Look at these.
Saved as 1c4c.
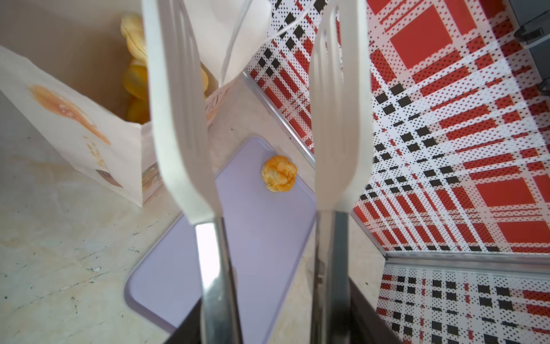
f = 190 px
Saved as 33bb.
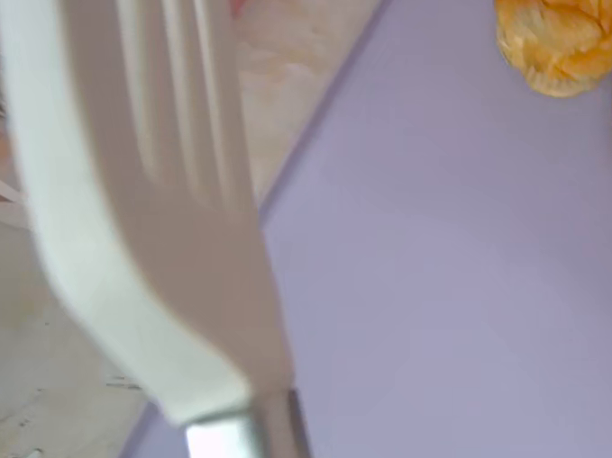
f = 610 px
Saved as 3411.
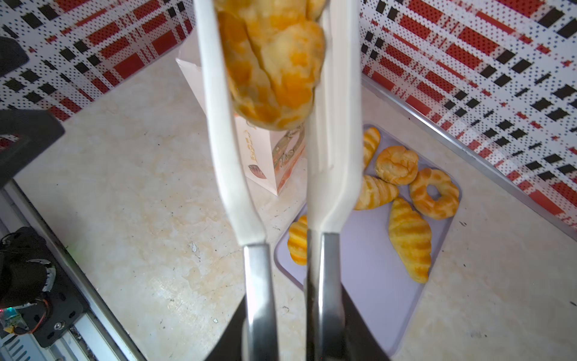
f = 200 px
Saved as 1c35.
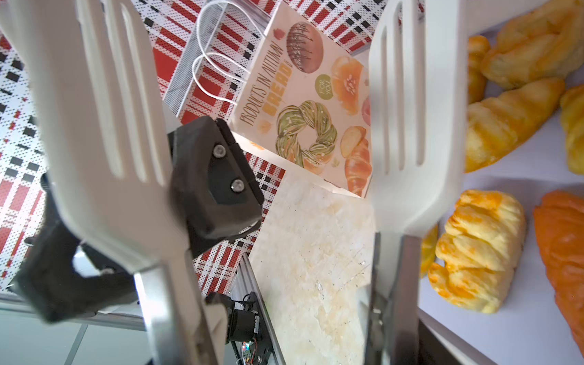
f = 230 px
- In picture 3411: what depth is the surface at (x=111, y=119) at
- 46.9 cm
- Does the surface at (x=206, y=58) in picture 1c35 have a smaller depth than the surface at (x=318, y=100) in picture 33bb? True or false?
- false
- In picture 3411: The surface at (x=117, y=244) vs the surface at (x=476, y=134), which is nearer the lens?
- the surface at (x=117, y=244)
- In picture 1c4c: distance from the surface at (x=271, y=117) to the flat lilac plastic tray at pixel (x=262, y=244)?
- 31.6 cm
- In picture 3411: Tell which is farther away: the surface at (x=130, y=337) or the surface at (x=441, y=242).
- the surface at (x=441, y=242)
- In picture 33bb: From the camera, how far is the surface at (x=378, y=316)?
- 33.3 cm
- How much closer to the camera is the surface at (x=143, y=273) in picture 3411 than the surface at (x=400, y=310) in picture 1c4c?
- 21.5 cm
